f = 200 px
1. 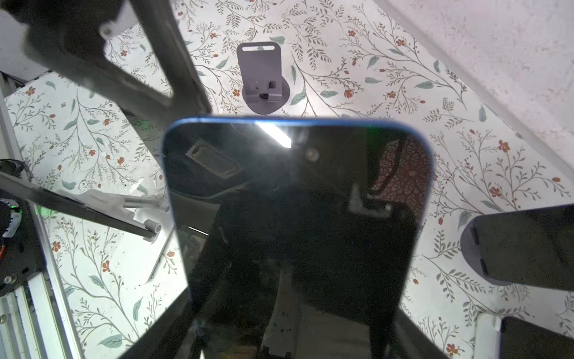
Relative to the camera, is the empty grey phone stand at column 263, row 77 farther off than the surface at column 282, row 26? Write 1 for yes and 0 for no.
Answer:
0
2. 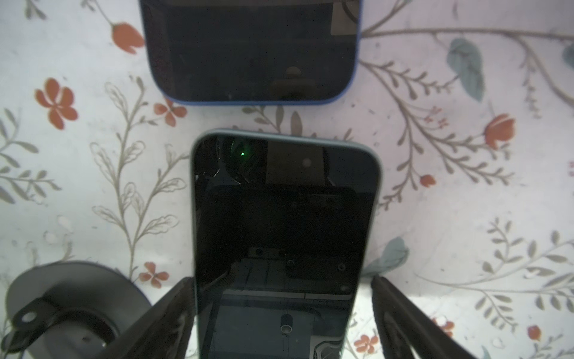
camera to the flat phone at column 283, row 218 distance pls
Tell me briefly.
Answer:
8.6 centimetres from the camera.
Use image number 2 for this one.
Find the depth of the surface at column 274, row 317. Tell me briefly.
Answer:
Around 9.6 centimetres.
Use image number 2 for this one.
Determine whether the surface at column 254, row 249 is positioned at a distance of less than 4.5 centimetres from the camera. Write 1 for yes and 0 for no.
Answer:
0
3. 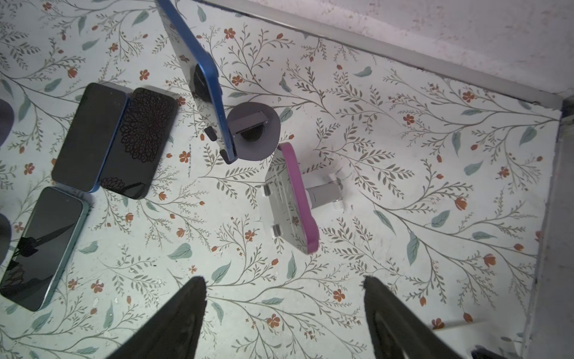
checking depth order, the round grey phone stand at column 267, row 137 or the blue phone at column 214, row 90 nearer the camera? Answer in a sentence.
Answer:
I'd say the blue phone.
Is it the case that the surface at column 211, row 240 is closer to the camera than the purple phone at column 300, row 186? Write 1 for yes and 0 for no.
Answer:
0
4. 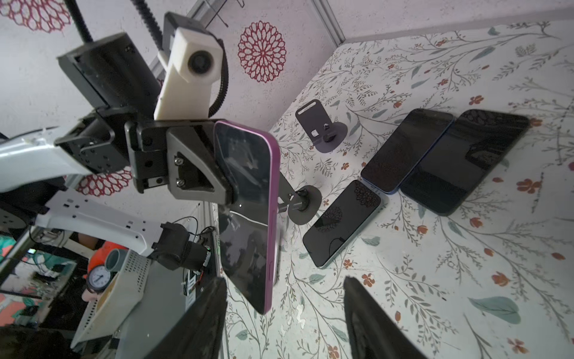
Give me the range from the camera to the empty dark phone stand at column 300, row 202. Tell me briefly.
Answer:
Roughly 38.4 centimetres.
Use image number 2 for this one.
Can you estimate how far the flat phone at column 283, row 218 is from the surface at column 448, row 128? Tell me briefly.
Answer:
Estimated: 7.3 centimetres.
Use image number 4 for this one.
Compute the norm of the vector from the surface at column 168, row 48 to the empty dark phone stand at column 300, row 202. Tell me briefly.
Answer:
approx 29.2 centimetres
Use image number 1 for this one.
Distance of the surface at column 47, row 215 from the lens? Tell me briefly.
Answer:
32.3 centimetres from the camera.
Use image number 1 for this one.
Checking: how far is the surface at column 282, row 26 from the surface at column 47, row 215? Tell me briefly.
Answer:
Around 51.3 centimetres.
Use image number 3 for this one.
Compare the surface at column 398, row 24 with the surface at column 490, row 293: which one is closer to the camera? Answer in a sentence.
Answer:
It looks like the surface at column 490, row 293 is nearer.
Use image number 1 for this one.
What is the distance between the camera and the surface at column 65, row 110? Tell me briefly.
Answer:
37.3 centimetres.
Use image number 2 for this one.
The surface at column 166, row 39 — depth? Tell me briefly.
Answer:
6.6 centimetres.
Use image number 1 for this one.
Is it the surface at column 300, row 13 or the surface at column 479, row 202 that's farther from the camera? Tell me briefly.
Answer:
Farther: the surface at column 300, row 13
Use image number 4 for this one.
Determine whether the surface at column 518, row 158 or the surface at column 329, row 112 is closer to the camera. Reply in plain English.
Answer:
The surface at column 518, row 158, by the look of it.
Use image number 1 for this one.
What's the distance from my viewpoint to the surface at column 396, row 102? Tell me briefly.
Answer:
Somewhere near 34.7 centimetres.
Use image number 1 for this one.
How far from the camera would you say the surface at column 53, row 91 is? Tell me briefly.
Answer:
Looks like 38.5 centimetres.
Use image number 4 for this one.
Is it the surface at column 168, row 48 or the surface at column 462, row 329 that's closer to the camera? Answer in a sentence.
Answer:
The closer one is the surface at column 168, row 48.
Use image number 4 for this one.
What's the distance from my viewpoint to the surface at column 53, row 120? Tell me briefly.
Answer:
Approximately 55.9 centimetres.
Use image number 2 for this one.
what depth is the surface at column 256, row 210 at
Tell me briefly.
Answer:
8.5 centimetres, roughly.
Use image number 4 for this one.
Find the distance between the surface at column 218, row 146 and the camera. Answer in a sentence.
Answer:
Its depth is about 16.1 centimetres.
